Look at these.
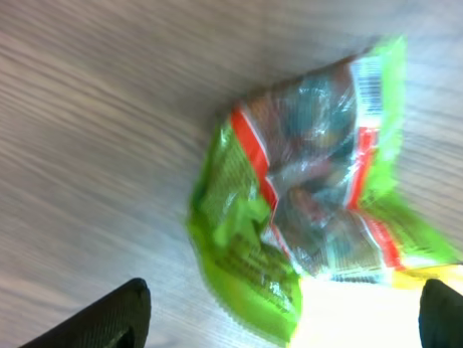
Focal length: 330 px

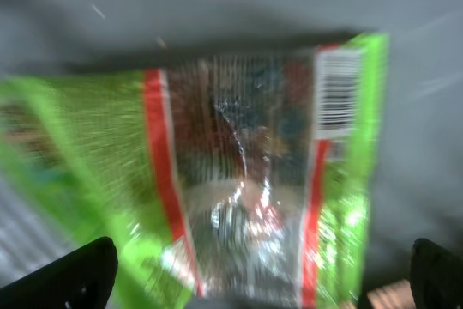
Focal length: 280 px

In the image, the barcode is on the right.
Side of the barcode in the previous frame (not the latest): right.
